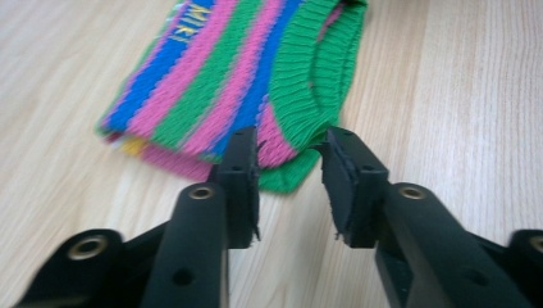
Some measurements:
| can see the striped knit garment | Yes. |
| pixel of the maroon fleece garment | No maroon fleece garment in this image. |
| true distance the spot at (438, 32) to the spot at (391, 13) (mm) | 33 |
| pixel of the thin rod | Can't see any thin rod. |
